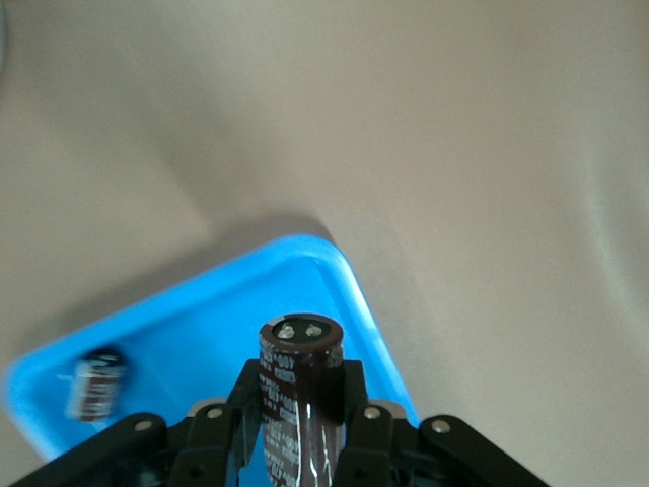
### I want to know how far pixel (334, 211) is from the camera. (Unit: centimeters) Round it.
Roughly 29 cm.

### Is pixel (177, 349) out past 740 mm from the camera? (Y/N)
N.

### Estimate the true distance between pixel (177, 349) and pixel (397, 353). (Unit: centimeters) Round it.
Roughly 18 cm.

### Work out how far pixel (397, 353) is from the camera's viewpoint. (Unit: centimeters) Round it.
Roughly 33 cm.

